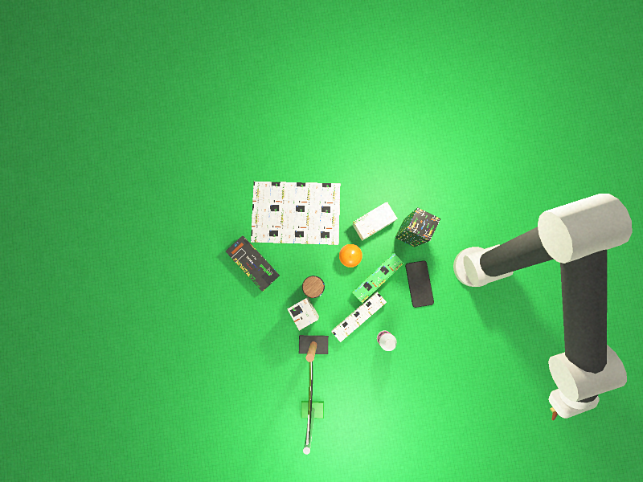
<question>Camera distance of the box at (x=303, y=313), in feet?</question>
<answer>4.2 feet</answer>
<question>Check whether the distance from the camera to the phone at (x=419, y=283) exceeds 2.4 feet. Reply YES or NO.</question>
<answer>YES</answer>
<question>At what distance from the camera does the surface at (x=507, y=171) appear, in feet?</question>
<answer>4.6 feet</answer>
